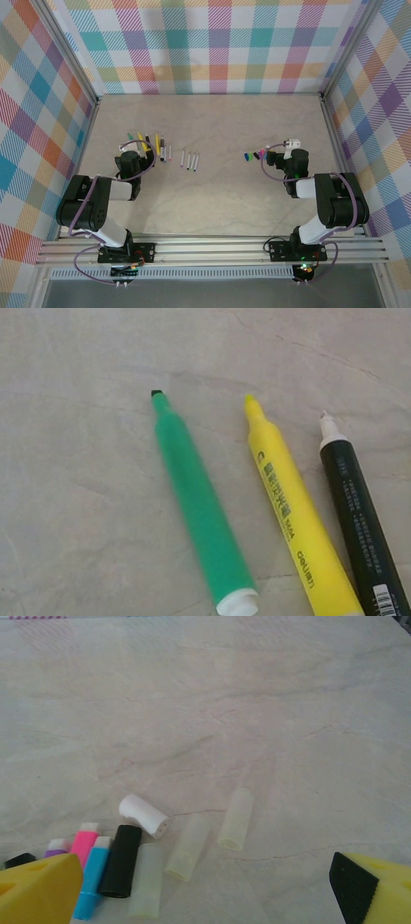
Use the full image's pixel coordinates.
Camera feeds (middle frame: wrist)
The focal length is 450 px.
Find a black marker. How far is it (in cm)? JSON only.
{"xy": [381, 579], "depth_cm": 15.2}
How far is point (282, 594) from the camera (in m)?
0.16
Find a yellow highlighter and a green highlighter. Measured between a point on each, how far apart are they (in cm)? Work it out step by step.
Yellow highlighter: at (298, 521), depth ≈ 16.6 cm
Green highlighter: at (204, 510), depth ≈ 16.9 cm
Difference in the image plane ≈ 3.6 cm
Depth difference = 16.9 - 16.6 = 0.3 cm
Distance = √(difference in the image plane² + depth difference²) = √(3.6² + 0.3²) = 3.6 cm
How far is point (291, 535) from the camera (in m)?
0.17
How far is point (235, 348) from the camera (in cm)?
25.8
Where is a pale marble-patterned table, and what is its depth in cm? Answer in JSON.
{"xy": [52, 453], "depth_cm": 20.5}
